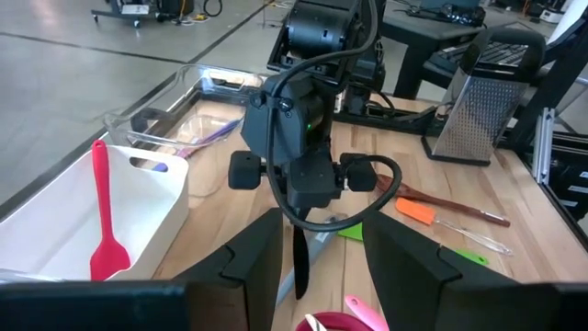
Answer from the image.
- the point at (243,190) distance from viewpoint: 0.474 m
- range to the point at (400,219): 0.457 m
- the point at (39,22) vs the point at (311,45) nearer camera: the point at (311,45)
